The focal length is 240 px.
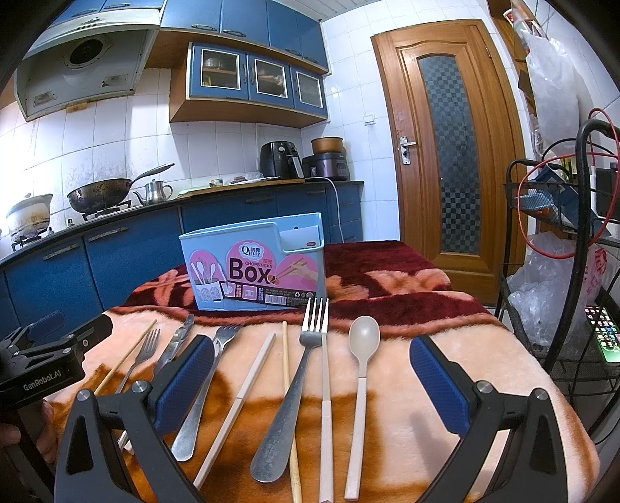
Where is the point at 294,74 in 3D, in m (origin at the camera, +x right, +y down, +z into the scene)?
(-0.111, -1.342, 1.236)

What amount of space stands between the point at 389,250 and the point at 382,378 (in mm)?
365

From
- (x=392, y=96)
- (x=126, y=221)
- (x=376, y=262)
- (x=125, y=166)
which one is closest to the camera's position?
(x=376, y=262)

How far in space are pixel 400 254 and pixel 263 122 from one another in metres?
1.526

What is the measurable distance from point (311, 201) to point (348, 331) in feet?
3.671

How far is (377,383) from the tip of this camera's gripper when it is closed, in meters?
0.071

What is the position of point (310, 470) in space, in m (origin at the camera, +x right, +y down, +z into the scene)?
(0.000, 0.107, 0.093)

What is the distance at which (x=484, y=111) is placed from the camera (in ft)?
2.792

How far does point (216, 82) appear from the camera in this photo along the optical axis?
2.923 feet

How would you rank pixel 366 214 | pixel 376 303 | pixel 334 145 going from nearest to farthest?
pixel 376 303
pixel 334 145
pixel 366 214

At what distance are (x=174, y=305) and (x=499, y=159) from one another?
1.561 m

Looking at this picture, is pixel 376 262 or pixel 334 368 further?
pixel 376 262

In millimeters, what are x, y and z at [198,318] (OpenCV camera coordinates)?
(-145, 64, 279)

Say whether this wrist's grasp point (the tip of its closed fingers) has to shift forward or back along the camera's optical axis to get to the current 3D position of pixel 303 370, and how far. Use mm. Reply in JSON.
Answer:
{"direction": "forward", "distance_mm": 48}

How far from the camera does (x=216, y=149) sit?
1281 millimetres

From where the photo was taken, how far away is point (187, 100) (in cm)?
83.0

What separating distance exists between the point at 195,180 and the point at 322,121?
1.072 m

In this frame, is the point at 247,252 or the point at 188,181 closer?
the point at 247,252

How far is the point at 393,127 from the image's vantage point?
122.7 centimetres

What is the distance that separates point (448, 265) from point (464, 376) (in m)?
1.467

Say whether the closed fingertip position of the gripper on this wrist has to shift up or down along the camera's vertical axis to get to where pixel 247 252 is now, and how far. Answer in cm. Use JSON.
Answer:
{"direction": "up", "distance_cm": 5.6}

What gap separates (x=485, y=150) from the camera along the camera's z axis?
950 millimetres

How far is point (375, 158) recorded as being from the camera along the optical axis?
146.2 cm

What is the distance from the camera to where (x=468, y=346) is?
0.547 ft

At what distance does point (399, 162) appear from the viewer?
4.327 feet

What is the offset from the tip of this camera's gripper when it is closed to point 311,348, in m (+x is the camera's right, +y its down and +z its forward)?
(0.000, 0.035, 0.076)

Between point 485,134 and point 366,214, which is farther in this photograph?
point 366,214
